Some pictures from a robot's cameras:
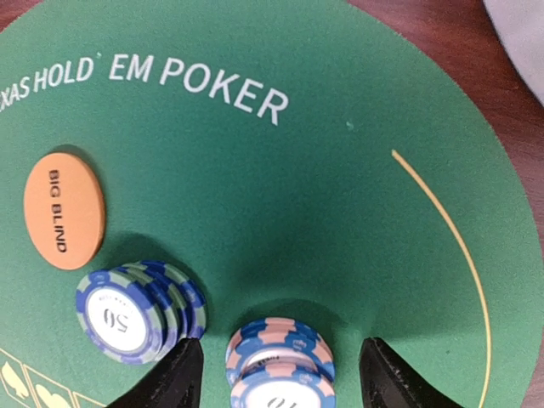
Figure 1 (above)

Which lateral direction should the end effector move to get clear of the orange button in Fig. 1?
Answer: right
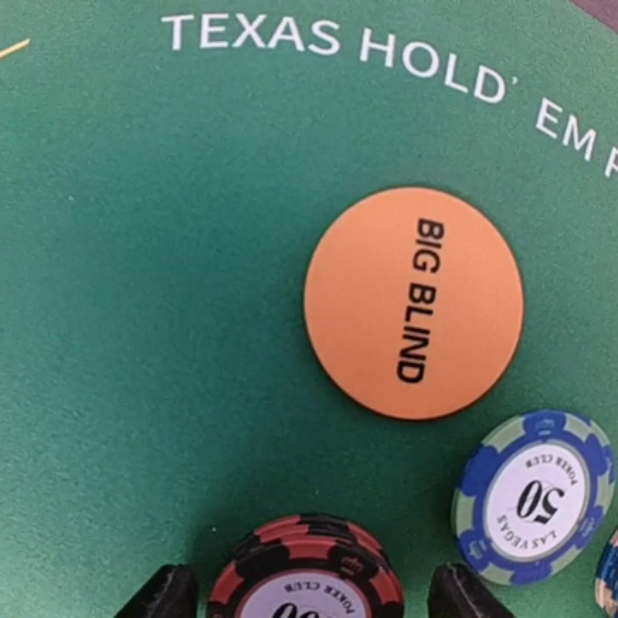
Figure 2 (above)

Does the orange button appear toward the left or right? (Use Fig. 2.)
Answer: right
